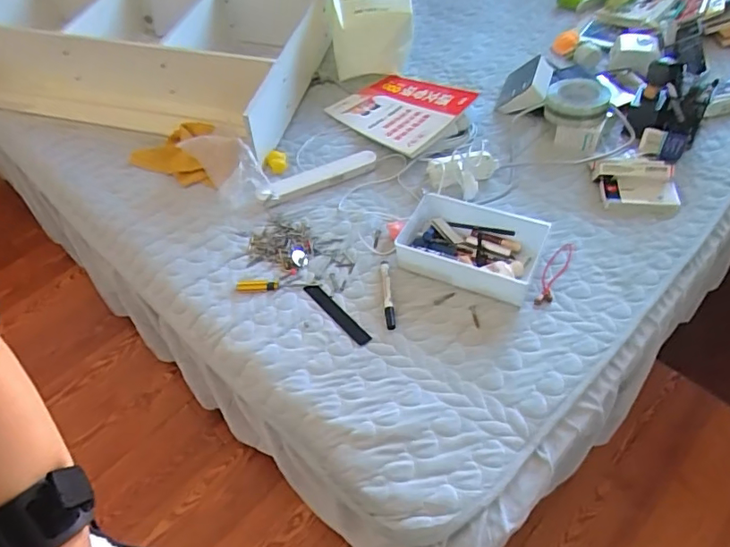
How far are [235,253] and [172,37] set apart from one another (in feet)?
2.578

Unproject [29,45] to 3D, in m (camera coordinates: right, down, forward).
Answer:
(-0.749, -0.511, 1.177)

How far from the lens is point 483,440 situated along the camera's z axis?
683 mm

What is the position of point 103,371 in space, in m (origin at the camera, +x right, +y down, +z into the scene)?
(-0.621, 0.233, 1.250)

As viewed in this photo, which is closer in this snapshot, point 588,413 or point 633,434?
point 588,413

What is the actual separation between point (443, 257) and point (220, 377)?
399 millimetres

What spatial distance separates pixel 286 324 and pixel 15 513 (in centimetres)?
55.4

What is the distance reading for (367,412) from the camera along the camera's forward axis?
71.6 cm

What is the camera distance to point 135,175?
3.424ft

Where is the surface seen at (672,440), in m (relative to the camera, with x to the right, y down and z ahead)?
(0.666, 0.361, 1.141)

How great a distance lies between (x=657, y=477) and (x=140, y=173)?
1222mm

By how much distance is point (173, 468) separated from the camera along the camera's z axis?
1112mm

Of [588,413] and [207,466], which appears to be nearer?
[588,413]

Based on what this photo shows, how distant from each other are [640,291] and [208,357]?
2.242 ft

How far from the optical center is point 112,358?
126.7 centimetres

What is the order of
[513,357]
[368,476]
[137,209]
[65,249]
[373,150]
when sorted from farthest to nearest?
[65,249] > [373,150] > [137,209] > [513,357] > [368,476]

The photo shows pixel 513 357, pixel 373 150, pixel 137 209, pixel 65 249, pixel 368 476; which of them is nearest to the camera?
pixel 368 476

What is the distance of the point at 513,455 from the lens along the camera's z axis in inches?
26.24

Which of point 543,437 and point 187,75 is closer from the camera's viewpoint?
point 543,437

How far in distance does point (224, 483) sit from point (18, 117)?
35.62 inches

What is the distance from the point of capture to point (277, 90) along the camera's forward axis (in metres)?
1.139

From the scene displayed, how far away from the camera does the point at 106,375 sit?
1244 millimetres

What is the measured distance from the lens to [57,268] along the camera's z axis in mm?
1414
